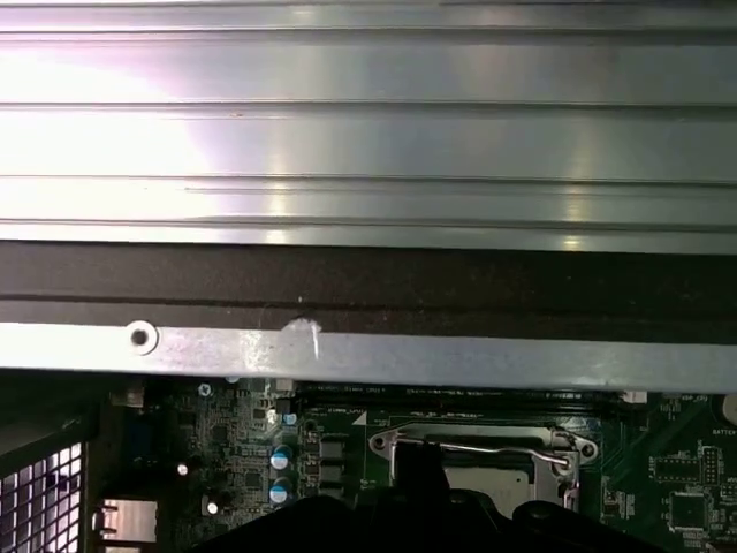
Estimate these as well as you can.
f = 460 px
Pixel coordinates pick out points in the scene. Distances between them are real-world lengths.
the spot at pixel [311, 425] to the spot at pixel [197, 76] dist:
191 millimetres.
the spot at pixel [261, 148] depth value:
245 millimetres.
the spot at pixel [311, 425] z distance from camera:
210 millimetres.
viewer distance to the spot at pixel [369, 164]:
245 millimetres.
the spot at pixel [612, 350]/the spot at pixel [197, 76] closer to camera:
The spot at pixel [612, 350].
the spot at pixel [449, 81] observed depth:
236 millimetres.
